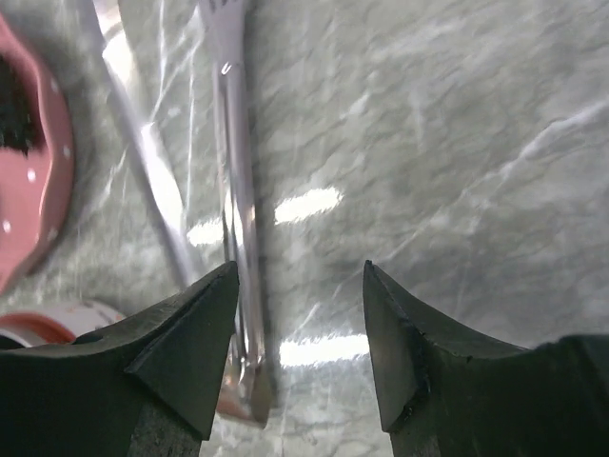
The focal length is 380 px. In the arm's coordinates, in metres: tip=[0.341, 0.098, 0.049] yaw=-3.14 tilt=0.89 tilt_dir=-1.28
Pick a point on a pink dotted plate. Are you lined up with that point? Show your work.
Pink dotted plate: at (36, 178)
Spot straight below the gripper: (328, 260)
Offset right in the picture ≈ -0.189 m
Offset up in the picture ≈ 0.045 m
Picture right, in the arm's axes = (cos(yaw), sin(yaw)) = (cos(-3.14), sin(-3.14)) = (-1.000, -0.002)
Picture up, in the arm's axes = (-sin(yaw), cos(yaw)) = (0.002, -1.000)
Move = offset right × picture right + offset up × picture up = -0.189 × (-1.000, -0.002) + 0.045 × (0.002, -1.000) = (0.189, -0.045) m
Target = tip + move = (0.341, 0.098) + (0.189, -0.045) = (0.530, 0.053) m
Length of the move = √(0.189² + (-0.045)²) = 0.194 m
Lined up (within 0.02 m)? 0.194 ≥ 0.02, so no
